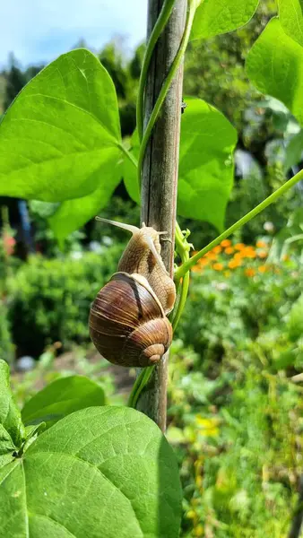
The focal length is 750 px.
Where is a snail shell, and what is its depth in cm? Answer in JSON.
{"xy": [129, 322], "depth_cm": 31.6}
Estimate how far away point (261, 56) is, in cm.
34.2
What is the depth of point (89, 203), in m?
0.393
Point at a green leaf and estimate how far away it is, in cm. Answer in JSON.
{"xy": [205, 163], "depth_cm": 35.8}
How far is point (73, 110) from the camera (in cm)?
32.5
